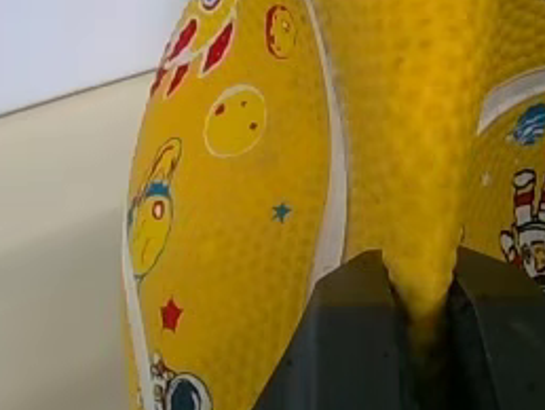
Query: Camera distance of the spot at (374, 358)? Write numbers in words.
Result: seventy-one millimetres
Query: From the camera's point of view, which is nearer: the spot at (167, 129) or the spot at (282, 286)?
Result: the spot at (282, 286)
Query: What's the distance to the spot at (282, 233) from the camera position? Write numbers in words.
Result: one hundred twelve millimetres
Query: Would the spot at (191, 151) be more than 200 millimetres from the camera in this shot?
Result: nope
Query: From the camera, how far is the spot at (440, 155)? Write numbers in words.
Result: eighty-three millimetres
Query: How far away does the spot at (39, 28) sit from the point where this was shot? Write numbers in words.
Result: three hundred forty-six millimetres
